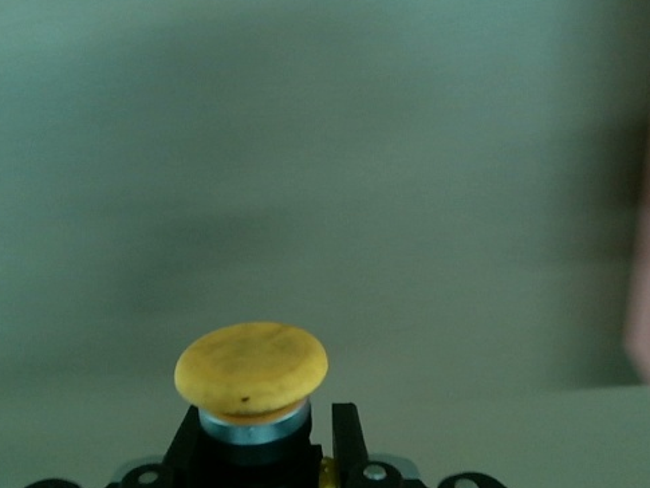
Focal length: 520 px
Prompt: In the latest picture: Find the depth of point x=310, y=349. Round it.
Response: 0.13 meters

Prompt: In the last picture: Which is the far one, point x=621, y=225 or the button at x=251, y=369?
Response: point x=621, y=225

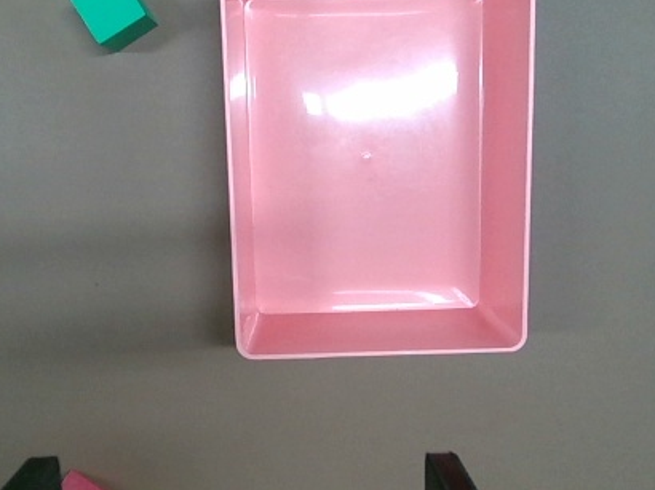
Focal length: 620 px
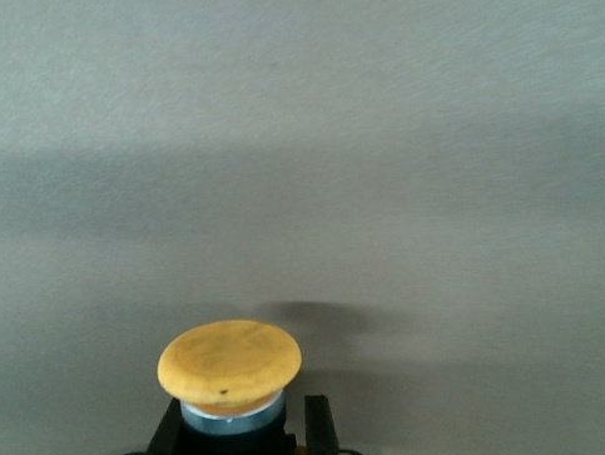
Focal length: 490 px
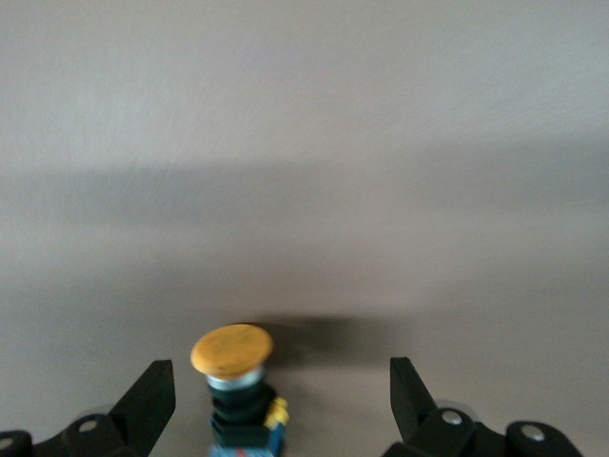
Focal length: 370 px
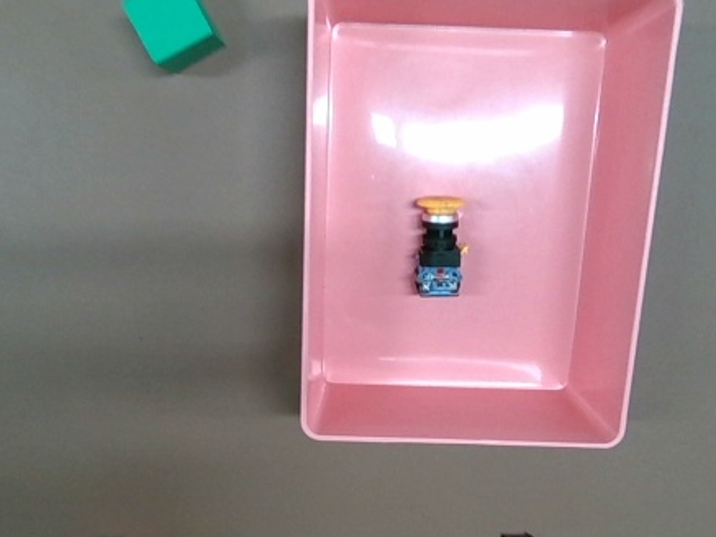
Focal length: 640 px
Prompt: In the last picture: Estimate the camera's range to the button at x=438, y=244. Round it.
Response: 0.51 meters

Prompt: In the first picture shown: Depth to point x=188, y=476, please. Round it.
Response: 0.12 meters

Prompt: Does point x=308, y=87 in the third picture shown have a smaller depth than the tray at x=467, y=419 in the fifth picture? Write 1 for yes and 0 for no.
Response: 1

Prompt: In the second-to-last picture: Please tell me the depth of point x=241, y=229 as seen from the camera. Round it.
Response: 0.19 meters

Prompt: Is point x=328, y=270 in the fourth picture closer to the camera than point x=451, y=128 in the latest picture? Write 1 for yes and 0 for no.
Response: 1

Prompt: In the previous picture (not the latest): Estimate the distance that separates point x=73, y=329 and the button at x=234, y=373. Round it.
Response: 0.12 meters

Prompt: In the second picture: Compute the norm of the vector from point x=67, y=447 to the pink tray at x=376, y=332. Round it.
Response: 0.35 meters

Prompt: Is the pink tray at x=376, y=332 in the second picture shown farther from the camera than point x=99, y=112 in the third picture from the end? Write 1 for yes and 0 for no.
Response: 1

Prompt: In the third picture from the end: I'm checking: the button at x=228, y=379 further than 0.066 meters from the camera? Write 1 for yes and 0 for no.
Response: 1

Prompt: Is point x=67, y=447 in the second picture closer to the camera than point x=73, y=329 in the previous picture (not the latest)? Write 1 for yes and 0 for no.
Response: 0

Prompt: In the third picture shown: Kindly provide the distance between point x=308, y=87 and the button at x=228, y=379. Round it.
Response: 0.09 meters

